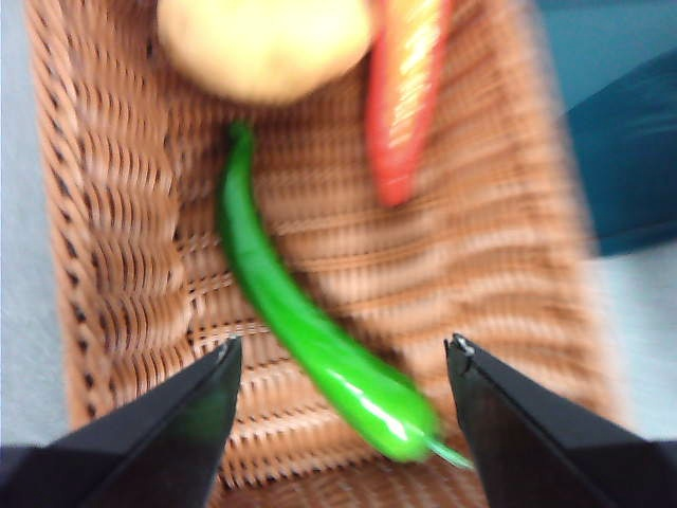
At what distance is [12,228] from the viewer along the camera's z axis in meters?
0.218

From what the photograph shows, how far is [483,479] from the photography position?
0.361 feet

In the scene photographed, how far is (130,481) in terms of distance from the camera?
0.251 feet

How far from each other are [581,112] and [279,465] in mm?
248

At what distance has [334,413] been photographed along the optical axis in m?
0.219

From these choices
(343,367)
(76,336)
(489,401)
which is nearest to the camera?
(489,401)

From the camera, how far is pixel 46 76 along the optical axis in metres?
0.167

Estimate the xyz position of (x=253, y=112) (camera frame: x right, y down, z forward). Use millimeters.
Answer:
(-45, -69, 235)

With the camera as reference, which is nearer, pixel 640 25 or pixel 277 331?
pixel 277 331

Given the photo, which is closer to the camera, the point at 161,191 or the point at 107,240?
the point at 107,240

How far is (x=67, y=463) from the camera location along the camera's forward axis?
62 millimetres

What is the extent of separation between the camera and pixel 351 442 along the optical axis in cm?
21.8

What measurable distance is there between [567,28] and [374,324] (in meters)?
0.213

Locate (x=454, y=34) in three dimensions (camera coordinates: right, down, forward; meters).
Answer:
(0.051, -0.105, 0.229)

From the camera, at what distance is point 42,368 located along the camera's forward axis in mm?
213

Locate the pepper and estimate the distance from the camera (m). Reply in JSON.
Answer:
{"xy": [308, 329], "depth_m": 0.197}

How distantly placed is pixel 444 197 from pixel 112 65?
0.158 m

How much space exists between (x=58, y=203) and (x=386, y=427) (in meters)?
0.144
